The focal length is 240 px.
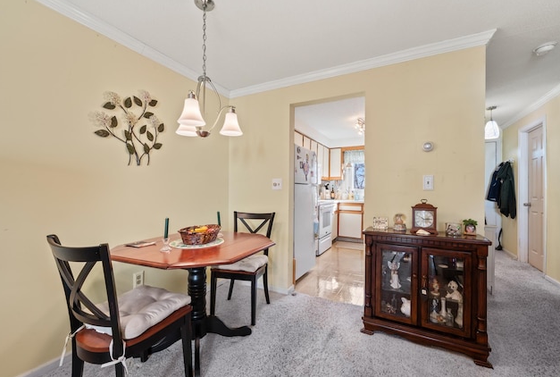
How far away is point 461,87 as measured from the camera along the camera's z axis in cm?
194

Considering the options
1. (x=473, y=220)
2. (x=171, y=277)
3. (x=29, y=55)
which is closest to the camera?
(x=29, y=55)

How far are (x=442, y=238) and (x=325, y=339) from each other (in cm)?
115

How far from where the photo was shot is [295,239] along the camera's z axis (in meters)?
2.88

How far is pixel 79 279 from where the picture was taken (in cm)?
105

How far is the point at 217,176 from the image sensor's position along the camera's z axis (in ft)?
9.33

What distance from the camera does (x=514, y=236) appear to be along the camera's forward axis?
3.91 meters

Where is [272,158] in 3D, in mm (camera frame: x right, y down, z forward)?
(-84, -348, 2775)

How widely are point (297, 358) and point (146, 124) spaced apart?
2185 mm

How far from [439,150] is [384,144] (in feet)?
1.44

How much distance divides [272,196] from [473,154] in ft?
6.17

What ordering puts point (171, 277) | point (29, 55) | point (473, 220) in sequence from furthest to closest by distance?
point (171, 277) > point (473, 220) > point (29, 55)

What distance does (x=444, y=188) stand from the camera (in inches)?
78.5

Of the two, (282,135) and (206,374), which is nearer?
(206,374)

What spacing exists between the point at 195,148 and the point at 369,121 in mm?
1786

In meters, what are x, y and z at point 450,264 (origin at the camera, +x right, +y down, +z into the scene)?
(1.23, 0.55, 1.72)

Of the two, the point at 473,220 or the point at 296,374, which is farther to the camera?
the point at 473,220

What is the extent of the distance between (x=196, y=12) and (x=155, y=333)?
2007 millimetres

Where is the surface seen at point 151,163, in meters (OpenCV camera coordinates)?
(-1.14, -0.23, 2.13)

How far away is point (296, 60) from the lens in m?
2.27

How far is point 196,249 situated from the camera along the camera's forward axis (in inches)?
60.4

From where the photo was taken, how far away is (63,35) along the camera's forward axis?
1.60 m

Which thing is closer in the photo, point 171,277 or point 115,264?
point 115,264
